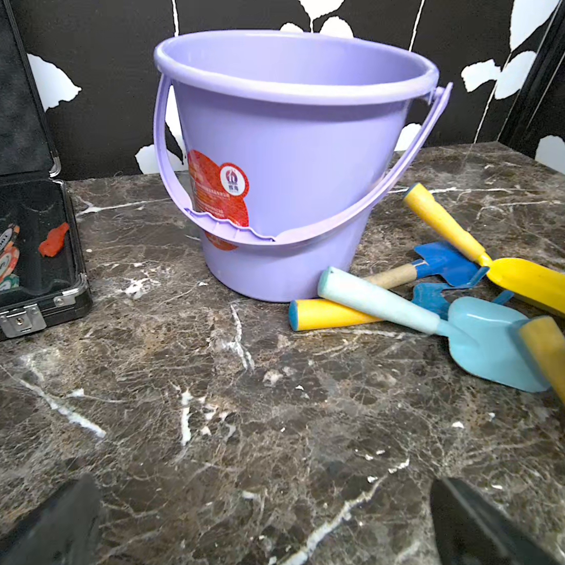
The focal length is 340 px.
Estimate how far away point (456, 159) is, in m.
0.614
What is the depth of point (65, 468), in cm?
21.3
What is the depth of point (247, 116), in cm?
20.8
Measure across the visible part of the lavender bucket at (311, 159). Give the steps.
Actual span ≈ 19.4 cm
Edge pixels: (158, 166), (407, 166)
Span in the image = 407 − 158 = 249 px
